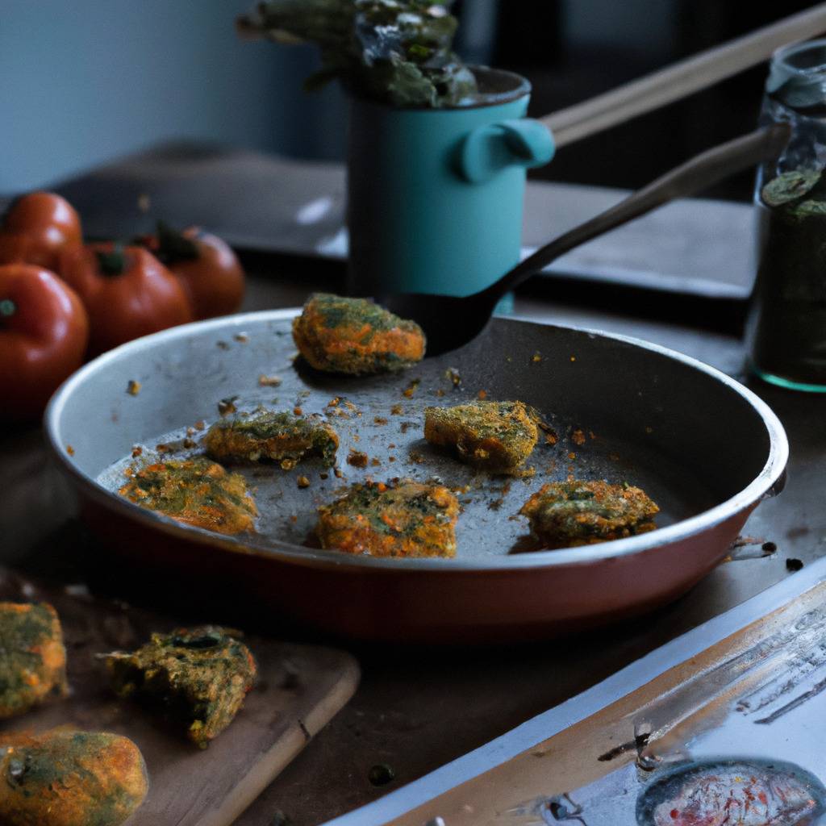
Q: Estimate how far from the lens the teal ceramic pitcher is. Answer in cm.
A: It's roughly 78.9 centimeters from the lens.
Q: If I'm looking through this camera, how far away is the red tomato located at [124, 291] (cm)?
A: 82.3 centimeters or so.
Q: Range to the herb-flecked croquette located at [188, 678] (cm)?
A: Around 56.1 centimeters.
